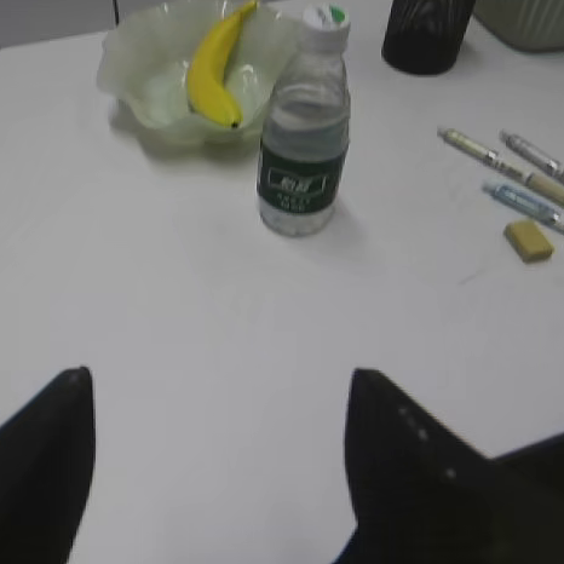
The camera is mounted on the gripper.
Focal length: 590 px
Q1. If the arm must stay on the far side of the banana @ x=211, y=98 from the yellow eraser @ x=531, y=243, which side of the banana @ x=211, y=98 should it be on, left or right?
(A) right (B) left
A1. (B)

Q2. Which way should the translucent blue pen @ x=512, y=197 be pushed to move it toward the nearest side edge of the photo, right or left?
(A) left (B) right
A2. (B)

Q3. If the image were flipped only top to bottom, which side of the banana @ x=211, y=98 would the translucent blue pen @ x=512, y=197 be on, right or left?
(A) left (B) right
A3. (B)

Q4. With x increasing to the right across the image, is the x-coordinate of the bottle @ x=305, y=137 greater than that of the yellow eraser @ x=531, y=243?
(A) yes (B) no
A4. (B)

